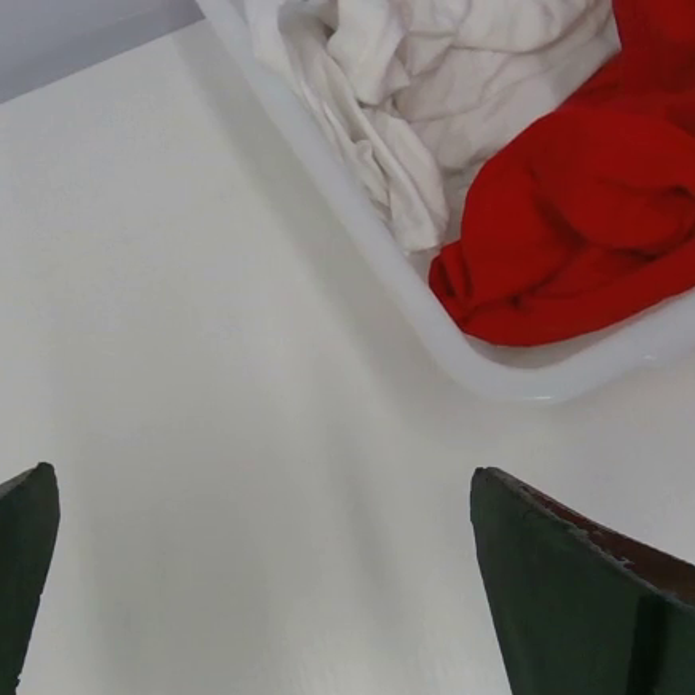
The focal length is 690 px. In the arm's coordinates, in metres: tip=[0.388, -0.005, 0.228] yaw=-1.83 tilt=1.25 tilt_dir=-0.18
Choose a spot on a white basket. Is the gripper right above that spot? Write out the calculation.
White basket: at (550, 373)
Where the gripper would land: (367, 580)
Offset right in the picture: about 0.080 m
Offset up in the picture: about 0.060 m
Picture right, in the arm's axes = (cos(yaw), sin(yaw)) = (cos(-1.83), sin(-1.83)) = (-0.256, -0.967)
Picture up, in the arm's axes = (-sin(yaw), cos(yaw)) = (0.967, -0.256)
Move = offset right * picture right + offset up * picture up = 0.080 * (-0.256, -0.967) + 0.060 * (0.967, -0.256) = (0.038, -0.093) m
Target = tip + move = (0.388, -0.005) + (0.038, -0.093) = (0.426, -0.098) m
Length of the move = sqrt(0.038^2 + (-0.093)^2) = 0.100 m
Lined up (within 0.02 m)? 0.100 >= 0.02, so no
